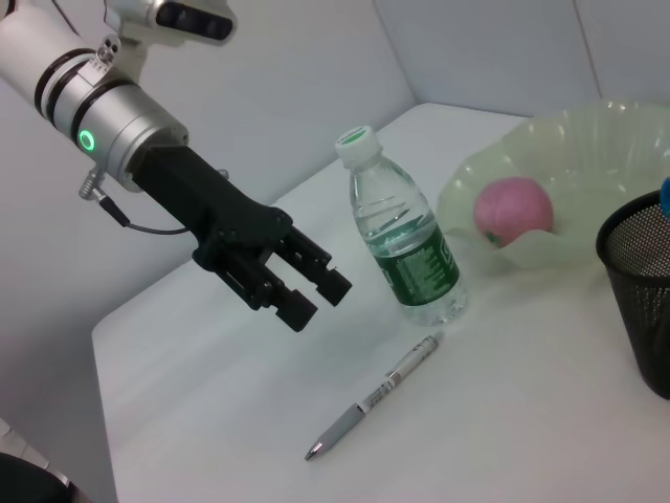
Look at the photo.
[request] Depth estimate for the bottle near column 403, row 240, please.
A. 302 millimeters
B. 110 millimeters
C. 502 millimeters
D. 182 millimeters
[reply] C
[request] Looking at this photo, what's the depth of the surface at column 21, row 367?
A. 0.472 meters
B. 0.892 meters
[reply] B
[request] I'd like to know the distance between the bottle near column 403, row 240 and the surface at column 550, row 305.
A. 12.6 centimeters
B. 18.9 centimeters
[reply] A
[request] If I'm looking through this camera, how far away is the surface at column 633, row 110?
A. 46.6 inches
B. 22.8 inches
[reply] B
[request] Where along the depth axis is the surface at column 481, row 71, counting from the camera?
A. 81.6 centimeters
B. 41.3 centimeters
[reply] A
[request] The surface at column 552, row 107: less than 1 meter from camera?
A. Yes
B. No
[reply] A
